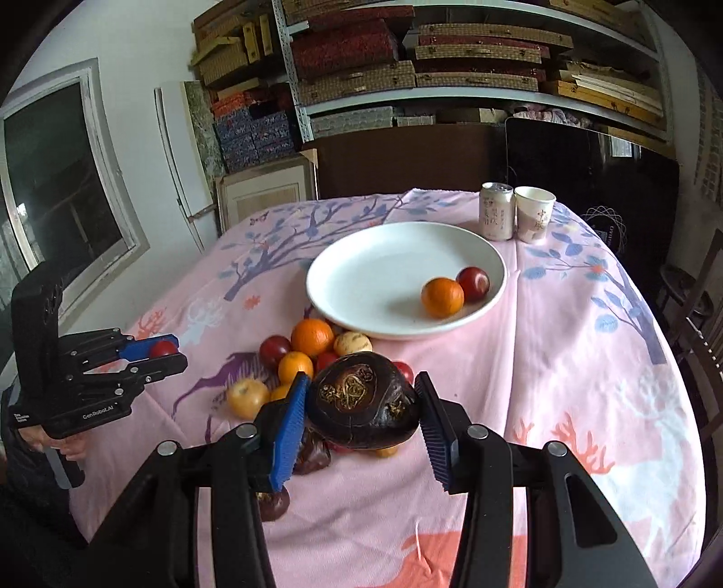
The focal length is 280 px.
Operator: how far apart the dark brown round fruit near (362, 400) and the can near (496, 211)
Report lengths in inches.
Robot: 16.2 inches
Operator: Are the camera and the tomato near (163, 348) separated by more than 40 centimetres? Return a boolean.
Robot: false
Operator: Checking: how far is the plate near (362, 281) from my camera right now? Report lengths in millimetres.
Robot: 387 millimetres
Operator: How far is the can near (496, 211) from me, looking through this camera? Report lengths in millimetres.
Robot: 395 millimetres
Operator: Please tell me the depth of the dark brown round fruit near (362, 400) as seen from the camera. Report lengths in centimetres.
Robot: 10.3 centimetres
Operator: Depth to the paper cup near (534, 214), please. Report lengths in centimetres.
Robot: 36.5 centimetres
